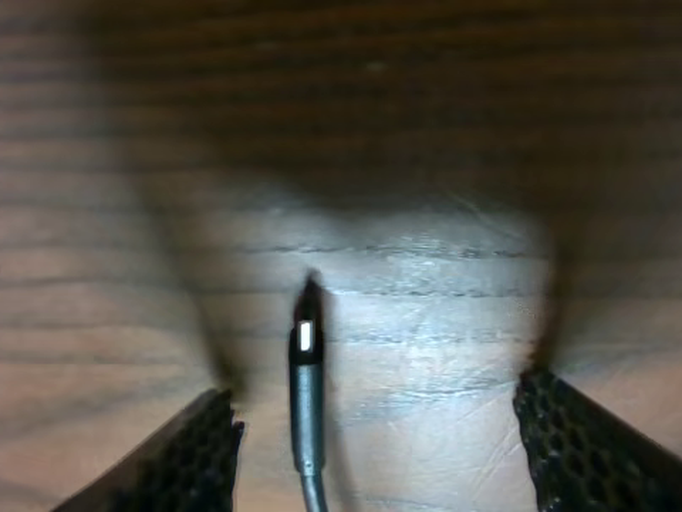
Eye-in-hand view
Where along the depth axis is point [667, 259], counting from the camera?
=> ~7.0 cm
Depth order question: does point [498, 397] come after point [564, 195] going away from the camera? Yes or no?
=> yes
What distance is point [90, 165] from the camera at?
=> ~6.8 cm
Range to point [513, 327]?
=> ~8.1 cm
I need to know: is point [192, 431] over 4.4 cm from the camera? Yes or no?
=> yes
